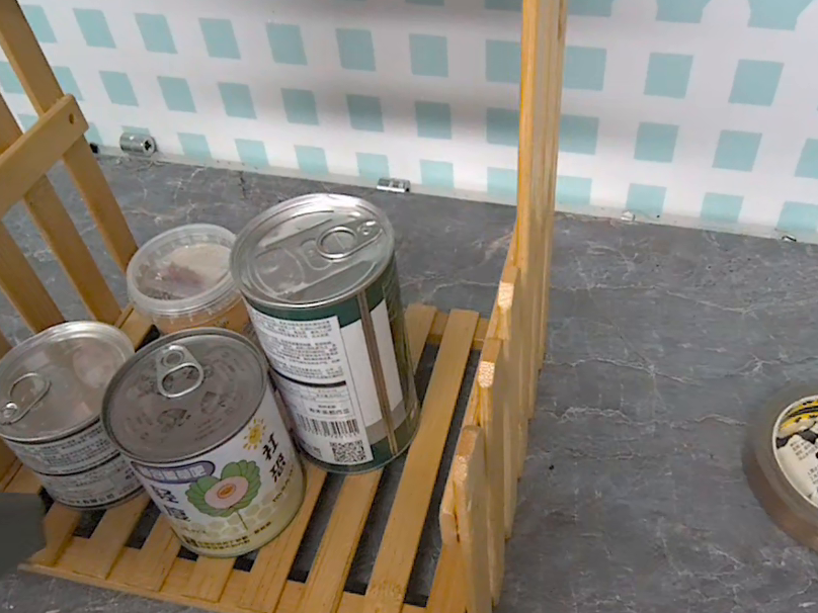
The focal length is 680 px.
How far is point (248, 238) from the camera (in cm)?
32.5
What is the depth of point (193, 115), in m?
0.632
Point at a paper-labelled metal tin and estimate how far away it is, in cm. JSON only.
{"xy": [316, 274], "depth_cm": 30.9}
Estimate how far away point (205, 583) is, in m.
0.352
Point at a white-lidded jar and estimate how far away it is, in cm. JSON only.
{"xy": [181, 282], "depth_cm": 39.9}
